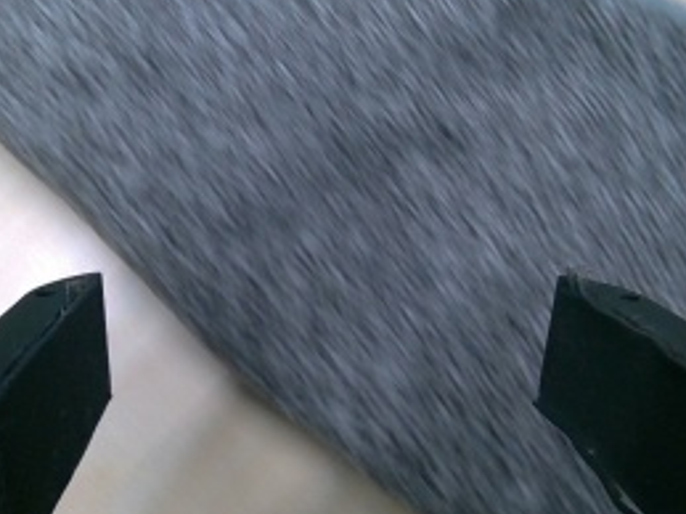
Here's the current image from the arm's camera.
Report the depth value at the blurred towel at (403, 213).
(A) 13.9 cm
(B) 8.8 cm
(A) 13.9 cm
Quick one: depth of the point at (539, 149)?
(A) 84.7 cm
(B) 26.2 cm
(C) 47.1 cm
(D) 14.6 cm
(D) 14.6 cm
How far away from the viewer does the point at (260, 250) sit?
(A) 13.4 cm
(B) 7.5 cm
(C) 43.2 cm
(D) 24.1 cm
(A) 13.4 cm
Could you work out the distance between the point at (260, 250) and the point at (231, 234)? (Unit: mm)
8 mm.
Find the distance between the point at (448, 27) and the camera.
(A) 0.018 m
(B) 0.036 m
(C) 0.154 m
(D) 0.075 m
(C) 0.154 m
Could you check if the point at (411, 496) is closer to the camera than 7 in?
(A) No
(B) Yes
(B) Yes
